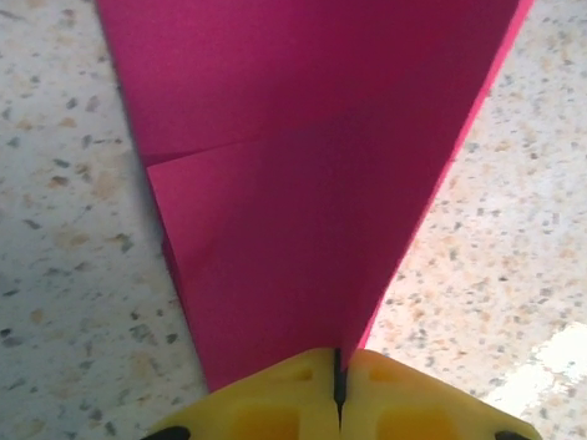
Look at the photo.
Between the paper near (310, 111) and point (56, 343), which is nearer the lens? Answer in a sentence.

It looks like point (56, 343) is nearer.

Need depth of point (557, 340) from the camera. Answer in a sentence.

It's 15.5 cm away.

Which is at less depth: point (428, 423) or point (105, 106)? Answer in a sentence.

That would be point (428, 423).

Distance between the paper near (310, 111) and point (56, 343) please
Tell me briefly.

6.9 cm

How far is point (117, 45) from where the picture was taken? Answer in a sentence.

It's roughly 9.4 cm from the lens.

Compute the depth of point (330, 160) in camera coordinates. Answer in a sentence.

That's 11.3 cm.

